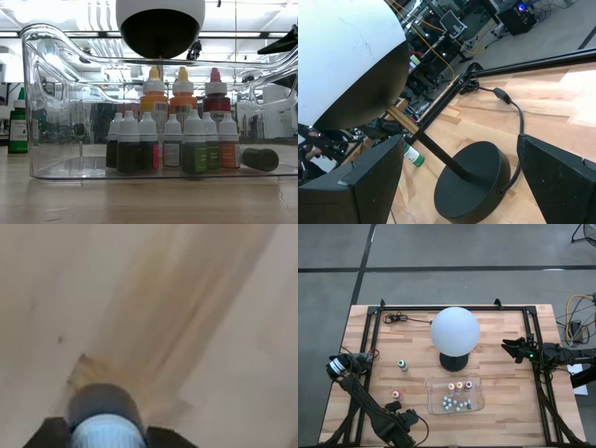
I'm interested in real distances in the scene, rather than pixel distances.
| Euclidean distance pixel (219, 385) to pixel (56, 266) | 6cm. |
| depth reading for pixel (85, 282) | 15cm. |
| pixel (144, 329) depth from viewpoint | 15cm. |
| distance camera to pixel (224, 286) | 15cm. |
